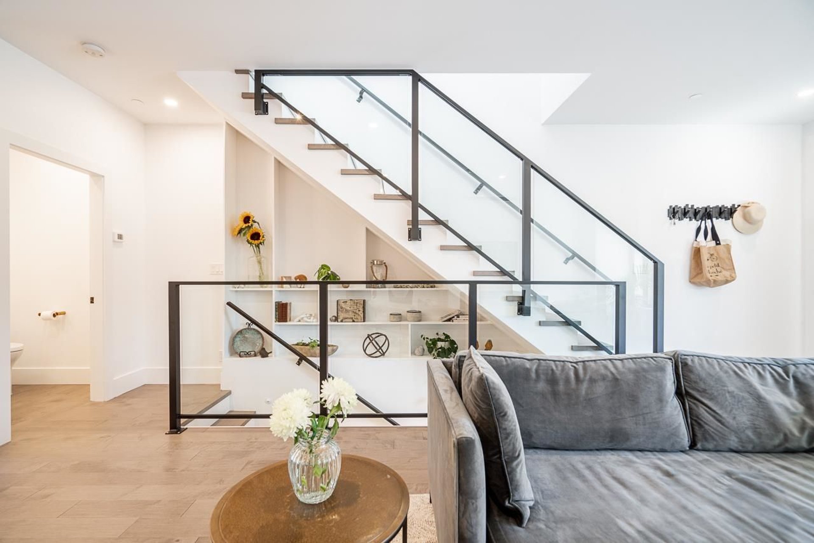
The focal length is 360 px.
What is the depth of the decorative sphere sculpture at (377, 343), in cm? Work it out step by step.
Opposite edges: (362, 345), (389, 345)
Physical size ≈ 22.7 cm
Size in pixels = 389 − 362 = 27 px
Depth = focal length × physical size / size in pixels = 360 × 22.7 / 27 = 302.7 cm
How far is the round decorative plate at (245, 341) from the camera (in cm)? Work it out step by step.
Opposite edges: (230, 341), (264, 341)
Physical size ≈ 33.4 cm
Size in pixels = 264 − 230 = 34 px
Depth = focal length × physical size / size in pixels = 360 × 33.4 / 34 = 353.6 cm
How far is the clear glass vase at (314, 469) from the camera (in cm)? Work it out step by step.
Opposite edges: (315, 439), (315, 504)
Physical size ≈ 20.6 cm
Size in pixels = 504 − 439 = 65 px
Depth = focal length × physical size / size in pixels = 360 × 20.6 / 65 = 114.1 cm
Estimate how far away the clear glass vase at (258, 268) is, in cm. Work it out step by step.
Opposite edges: (262, 254), (262, 288)
Physical size ≈ 39.3 cm
Size in pixels = 288 − 254 = 34 px
Depth = focal length × physical size / size in pixels = 360 × 39.3 / 34 = 416.1 cm
